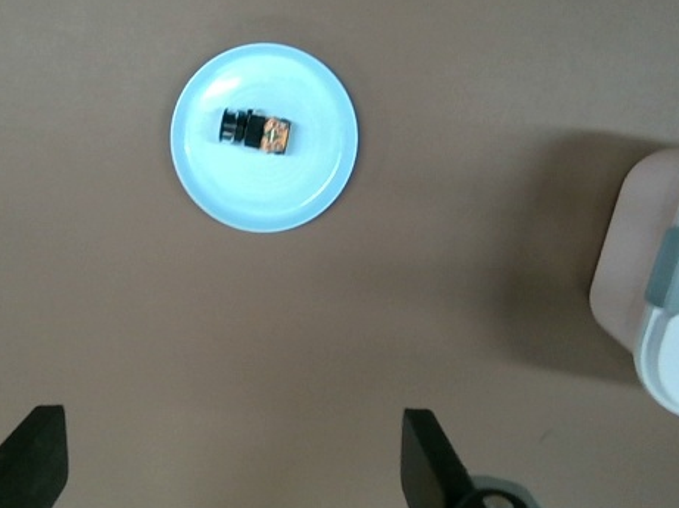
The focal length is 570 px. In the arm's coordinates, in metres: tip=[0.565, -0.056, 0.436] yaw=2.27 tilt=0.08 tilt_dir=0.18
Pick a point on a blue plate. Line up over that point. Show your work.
Blue plate: at (257, 192)
Going straight down, the gripper lands at: (276, 218)
Error right in the picture ~ -0.020 m
Error up in the picture ~ 0.027 m
Picture right, in the arm's axes = (cos(yaw), sin(yaw)) = (cos(2.27), sin(2.27)) = (-0.644, 0.765)
Picture up, in the arm's axes = (-sin(yaw), cos(yaw)) = (-0.765, -0.644)
Move = error right * picture right + error up * picture up = -0.020 * (-0.644, 0.765) + 0.027 * (-0.765, -0.644) = (-0.008, -0.033) m
New position = tip + move = (0.565, -0.056) + (-0.008, -0.033) = (0.557, -0.089) m
Length of the move = sqrt((-0.008)**2 + (-0.033)**2) = 0.034 m
Already lined up (within 0.02 m)? 0.034 >= 0.02, so no
